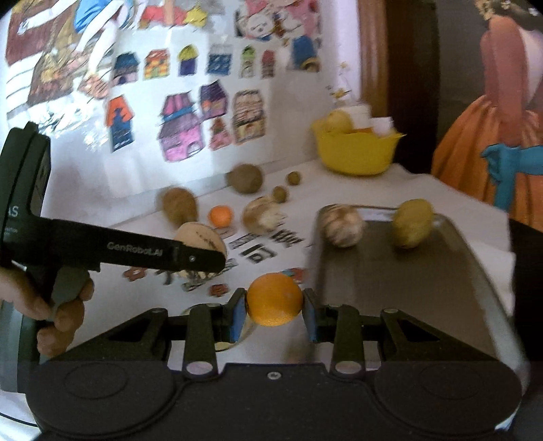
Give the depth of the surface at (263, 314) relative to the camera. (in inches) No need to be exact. 5 inches.
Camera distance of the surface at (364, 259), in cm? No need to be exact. 27 centimetres.
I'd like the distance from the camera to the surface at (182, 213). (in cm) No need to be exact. 32 centimetres.
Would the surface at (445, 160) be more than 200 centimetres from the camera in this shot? No.
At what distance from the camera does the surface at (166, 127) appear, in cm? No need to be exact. 34 centimetres.
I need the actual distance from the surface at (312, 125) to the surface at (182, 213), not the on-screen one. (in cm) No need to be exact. 40 centimetres.
